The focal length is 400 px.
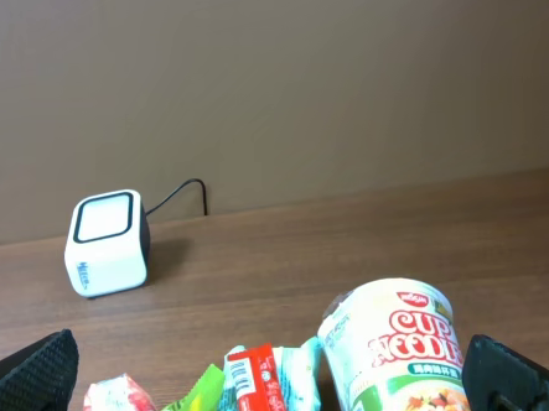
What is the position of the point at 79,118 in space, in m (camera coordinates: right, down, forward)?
(-0.287, -0.129, 0.586)

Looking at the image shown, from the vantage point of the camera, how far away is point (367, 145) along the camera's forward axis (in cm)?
61.0

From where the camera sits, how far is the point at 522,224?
48.8 centimetres

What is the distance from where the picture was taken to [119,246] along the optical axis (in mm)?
467

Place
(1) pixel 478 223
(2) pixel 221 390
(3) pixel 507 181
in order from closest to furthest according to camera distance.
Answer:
(2) pixel 221 390, (1) pixel 478 223, (3) pixel 507 181

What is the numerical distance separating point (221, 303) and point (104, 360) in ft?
0.411

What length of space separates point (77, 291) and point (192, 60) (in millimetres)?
337

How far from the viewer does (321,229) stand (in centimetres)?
55.3

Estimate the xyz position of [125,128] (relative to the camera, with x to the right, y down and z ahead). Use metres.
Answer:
(-0.221, -0.115, 0.594)

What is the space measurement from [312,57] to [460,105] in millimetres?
228

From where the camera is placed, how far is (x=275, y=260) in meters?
0.497

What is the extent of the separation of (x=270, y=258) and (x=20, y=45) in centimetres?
44.8

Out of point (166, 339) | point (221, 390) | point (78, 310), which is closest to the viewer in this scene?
point (221, 390)

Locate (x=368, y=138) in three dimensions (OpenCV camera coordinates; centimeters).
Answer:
(14.1, -10.1, 60.5)

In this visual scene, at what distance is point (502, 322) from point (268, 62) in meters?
0.419

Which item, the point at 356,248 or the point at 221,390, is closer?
the point at 221,390

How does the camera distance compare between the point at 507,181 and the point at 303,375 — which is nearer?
the point at 303,375

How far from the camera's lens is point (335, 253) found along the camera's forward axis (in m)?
0.491

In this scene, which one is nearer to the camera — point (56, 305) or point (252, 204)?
point (56, 305)

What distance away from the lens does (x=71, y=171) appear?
62.3 cm

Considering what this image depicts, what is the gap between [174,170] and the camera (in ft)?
2.044

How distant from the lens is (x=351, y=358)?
0.252 m

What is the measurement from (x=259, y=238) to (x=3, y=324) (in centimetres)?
32.4
